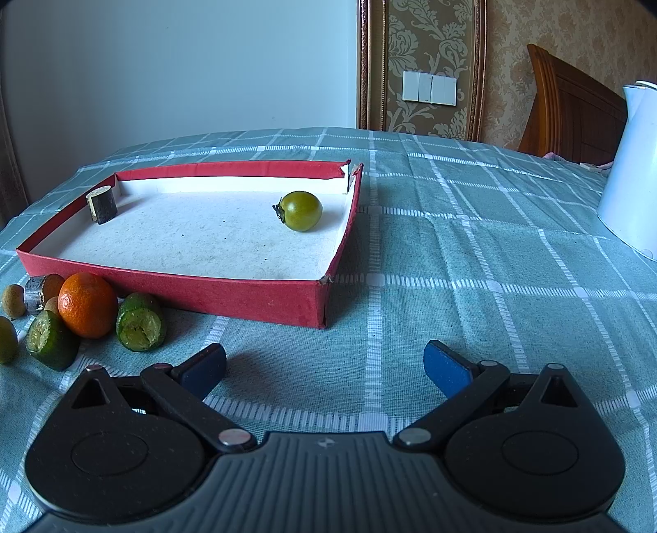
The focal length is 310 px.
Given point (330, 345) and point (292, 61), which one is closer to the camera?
point (330, 345)

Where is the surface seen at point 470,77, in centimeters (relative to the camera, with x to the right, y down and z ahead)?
(42.7, -57.9, 69.7)

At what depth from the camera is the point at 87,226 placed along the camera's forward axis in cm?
27.2

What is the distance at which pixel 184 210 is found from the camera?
285 mm

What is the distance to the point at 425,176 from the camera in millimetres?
362

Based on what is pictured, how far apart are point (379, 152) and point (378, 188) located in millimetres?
147

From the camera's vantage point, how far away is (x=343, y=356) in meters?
0.15

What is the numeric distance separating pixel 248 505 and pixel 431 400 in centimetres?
11.3

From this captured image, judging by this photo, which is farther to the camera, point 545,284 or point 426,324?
point 545,284

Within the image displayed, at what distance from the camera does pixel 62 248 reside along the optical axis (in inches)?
9.37

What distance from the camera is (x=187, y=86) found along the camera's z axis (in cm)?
68.3

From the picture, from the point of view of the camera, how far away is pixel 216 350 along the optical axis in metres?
0.12

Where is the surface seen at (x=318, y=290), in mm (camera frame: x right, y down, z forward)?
(-4, 8, 149)

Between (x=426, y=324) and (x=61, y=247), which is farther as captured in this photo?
(x=61, y=247)

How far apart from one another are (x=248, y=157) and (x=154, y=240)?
0.24 meters

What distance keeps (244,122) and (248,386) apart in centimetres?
82.9

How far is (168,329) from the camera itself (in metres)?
0.17

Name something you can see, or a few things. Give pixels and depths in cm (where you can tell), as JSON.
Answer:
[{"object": "plain pale wall", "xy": [185, 70], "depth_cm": 65.2}, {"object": "carved wooden headboard", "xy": [575, 119]}]
